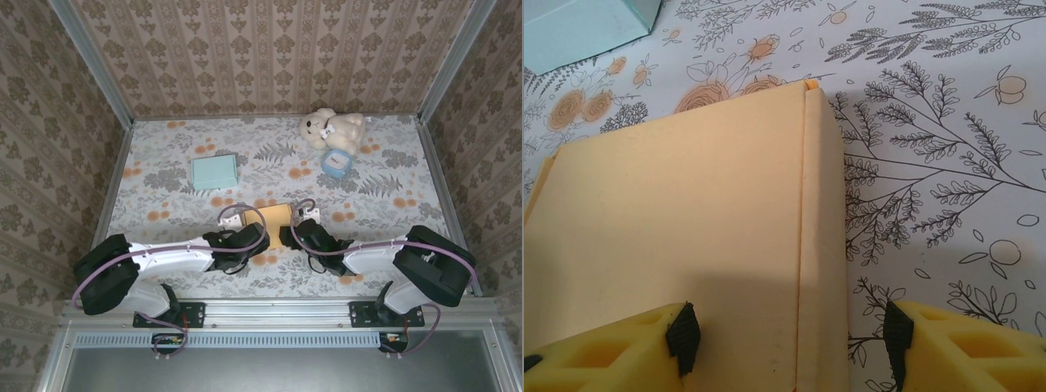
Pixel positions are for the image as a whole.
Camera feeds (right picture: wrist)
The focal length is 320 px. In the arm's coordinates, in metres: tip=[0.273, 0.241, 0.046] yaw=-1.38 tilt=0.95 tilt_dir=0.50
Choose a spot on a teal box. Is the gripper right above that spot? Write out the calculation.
Teal box: at (581, 29)
Where the gripper would land: (790, 317)
Error right in the image ≈ -0.177 m
Error up in the image ≈ 0.226 m
Image right, in the arm's axes = (cos(yaw), sin(yaw)) = (cos(-1.38), sin(-1.38)) = (0.190, -0.982)
Image up, in the arm's axes = (-sin(yaw), cos(yaw)) = (0.982, 0.190)
Move = error right × image right + error up × image up = -0.177 × (0.190, -0.982) + 0.226 × (0.982, 0.190) = (0.188, 0.217) m
New position = tip + move = (0.273, 0.241) + (0.188, 0.217) = (0.461, 0.458) m
Length of the move = √(0.188² + 0.217²) = 0.287 m
Lined up (within 0.02 m)? 0.287 ≥ 0.02, so no
